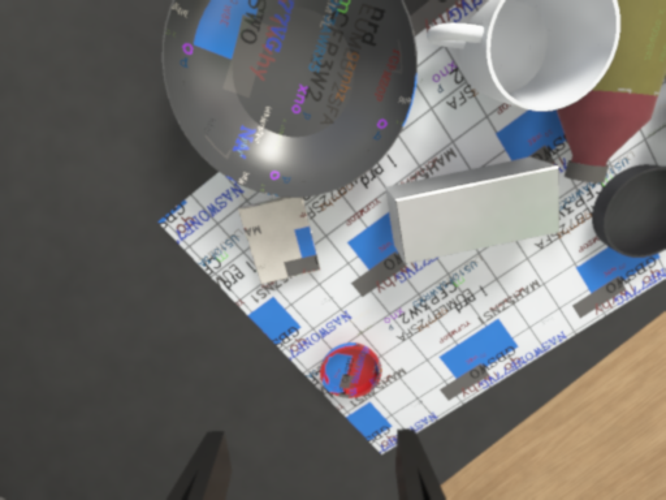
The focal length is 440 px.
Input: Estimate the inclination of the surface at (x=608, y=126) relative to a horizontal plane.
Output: Roughly 36 deg.
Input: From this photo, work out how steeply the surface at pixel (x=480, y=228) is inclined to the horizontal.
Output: Roughly 0 deg.
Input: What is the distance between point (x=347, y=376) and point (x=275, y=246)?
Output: Roughly 161 millimetres.
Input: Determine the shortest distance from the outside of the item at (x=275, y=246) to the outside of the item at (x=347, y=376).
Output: Roughly 84 millimetres.
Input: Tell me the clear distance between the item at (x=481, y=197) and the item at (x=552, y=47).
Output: Roughly 50 millimetres.
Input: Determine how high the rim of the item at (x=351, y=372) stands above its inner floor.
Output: Roughly 8 millimetres.
